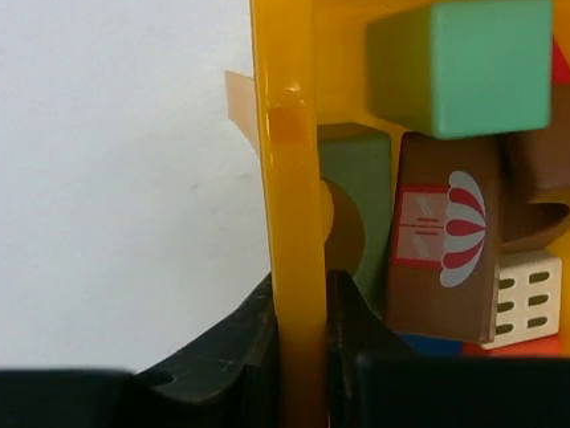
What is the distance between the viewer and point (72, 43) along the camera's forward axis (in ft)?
0.79

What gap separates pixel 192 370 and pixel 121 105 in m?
0.19

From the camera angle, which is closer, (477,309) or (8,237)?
(477,309)

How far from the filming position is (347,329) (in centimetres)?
9.5

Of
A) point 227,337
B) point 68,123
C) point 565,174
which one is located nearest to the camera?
point 227,337

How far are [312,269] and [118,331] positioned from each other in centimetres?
21.1

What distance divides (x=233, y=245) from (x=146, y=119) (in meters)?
0.07

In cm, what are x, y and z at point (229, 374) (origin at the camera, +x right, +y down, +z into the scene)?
(-0.8, 2.3, 7.5)

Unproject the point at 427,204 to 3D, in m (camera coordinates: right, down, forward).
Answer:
(0.044, -0.003, 0.155)

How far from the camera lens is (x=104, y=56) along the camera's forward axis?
9.41 inches

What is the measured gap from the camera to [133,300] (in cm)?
27.6

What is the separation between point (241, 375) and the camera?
0.08 m

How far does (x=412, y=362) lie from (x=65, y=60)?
250mm

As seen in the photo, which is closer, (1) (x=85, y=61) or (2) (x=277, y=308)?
(2) (x=277, y=308)

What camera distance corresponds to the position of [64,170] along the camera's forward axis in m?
0.26

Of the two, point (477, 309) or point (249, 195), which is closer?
point (477, 309)

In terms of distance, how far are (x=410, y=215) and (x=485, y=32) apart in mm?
57

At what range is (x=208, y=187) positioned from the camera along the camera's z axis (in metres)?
0.24

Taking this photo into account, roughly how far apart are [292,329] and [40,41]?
0.21 metres

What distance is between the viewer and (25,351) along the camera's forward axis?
0.31m

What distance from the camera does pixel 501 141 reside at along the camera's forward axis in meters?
0.15

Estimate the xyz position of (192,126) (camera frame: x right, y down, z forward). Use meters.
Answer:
(-0.041, -0.039, 0.237)

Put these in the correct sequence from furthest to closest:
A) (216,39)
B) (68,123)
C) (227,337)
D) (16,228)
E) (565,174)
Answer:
(16,228) → (68,123) → (216,39) → (565,174) → (227,337)
